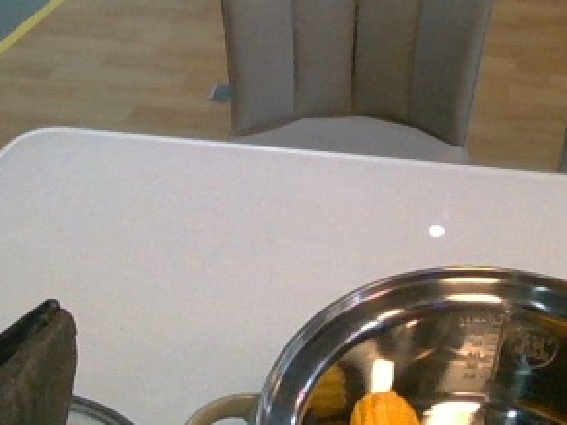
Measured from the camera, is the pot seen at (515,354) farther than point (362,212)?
no
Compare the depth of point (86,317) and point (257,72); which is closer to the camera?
point (86,317)
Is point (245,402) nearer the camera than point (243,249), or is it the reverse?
point (245,402)
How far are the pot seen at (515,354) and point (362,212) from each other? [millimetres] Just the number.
331
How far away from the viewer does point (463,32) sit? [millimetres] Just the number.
1291
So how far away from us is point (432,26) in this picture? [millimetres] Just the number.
1344
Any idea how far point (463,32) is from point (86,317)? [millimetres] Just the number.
895
